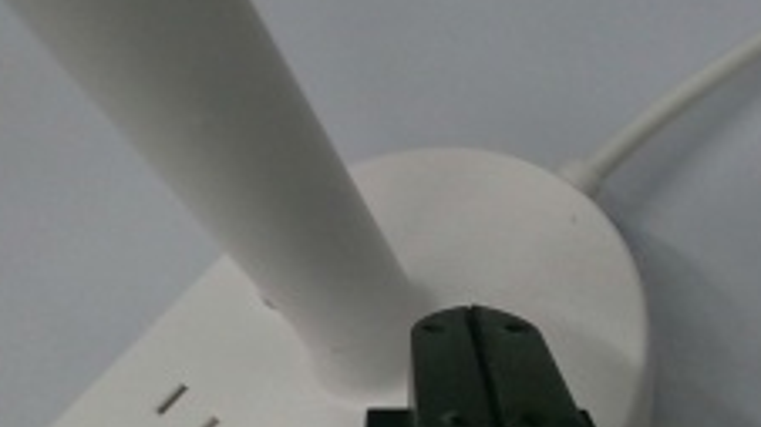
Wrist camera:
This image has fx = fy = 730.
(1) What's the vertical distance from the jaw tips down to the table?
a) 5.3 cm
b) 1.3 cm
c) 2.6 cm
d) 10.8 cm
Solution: a) 5.3 cm
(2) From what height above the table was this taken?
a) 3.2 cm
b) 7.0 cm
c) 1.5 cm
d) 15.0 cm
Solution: d) 15.0 cm
